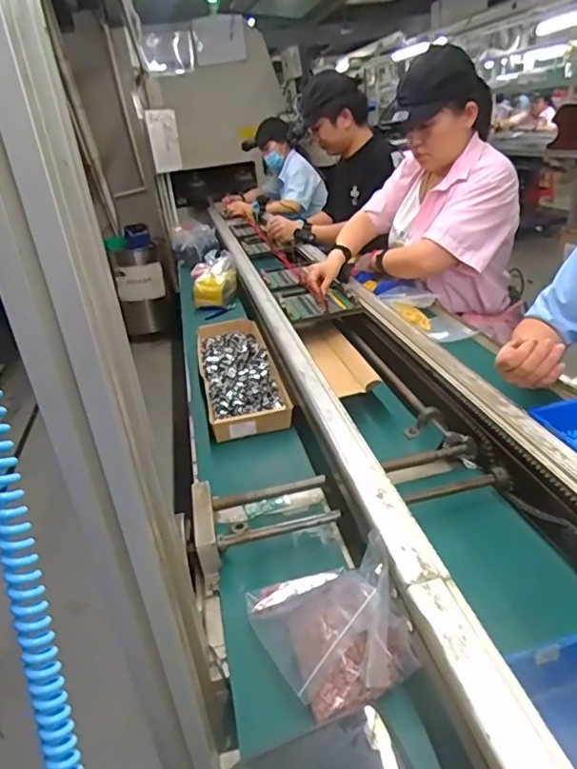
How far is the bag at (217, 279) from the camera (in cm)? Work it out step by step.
Edge pixels: (214, 250), (214, 307)
True size ≈ 19.6 cm
Apparent size = 307 - 250 = 57 px
Focal length ≈ 540 px
Distance from the camera = focal length × true size / apparent size = 540 × 19.6 / 57 = 185.7 cm
